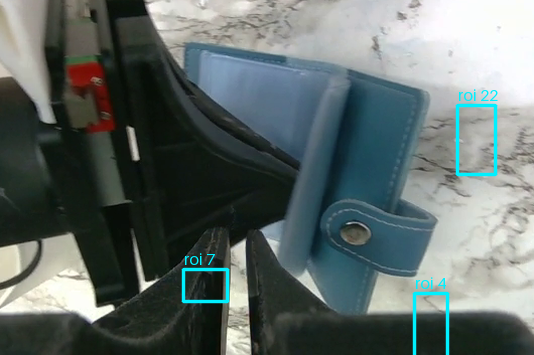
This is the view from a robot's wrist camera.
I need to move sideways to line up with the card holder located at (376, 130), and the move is 55 millimetres right.
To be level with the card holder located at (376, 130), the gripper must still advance 46 millimetres.
